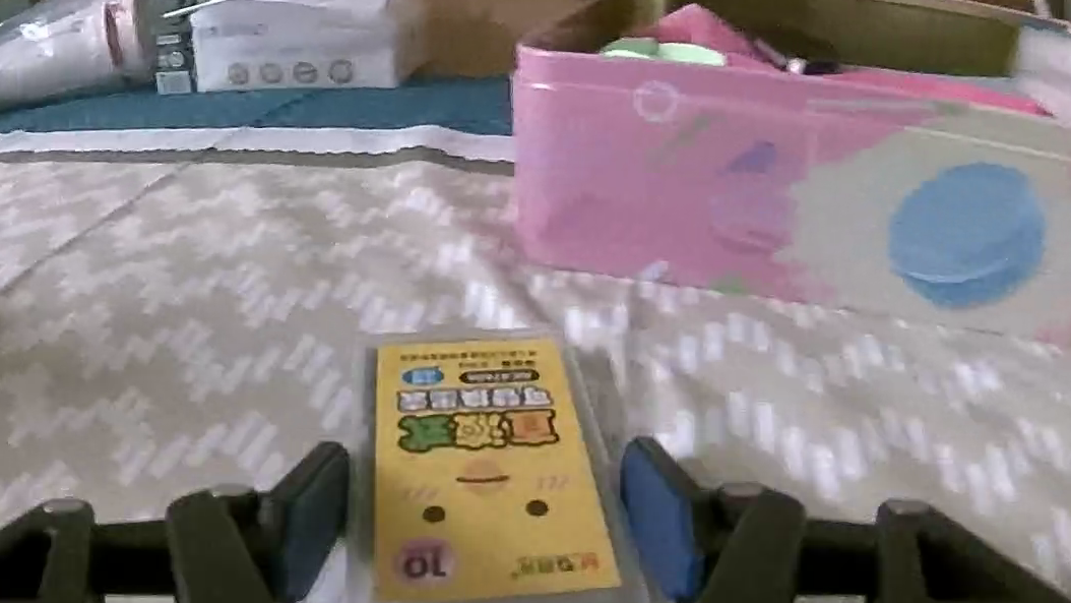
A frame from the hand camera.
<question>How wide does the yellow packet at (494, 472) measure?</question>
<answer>approximately 3.9 centimetres</answer>
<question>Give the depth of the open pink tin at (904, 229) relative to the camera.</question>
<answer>approximately 18.3 centimetres</answer>
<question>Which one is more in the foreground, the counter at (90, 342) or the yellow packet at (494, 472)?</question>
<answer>the yellow packet</answer>
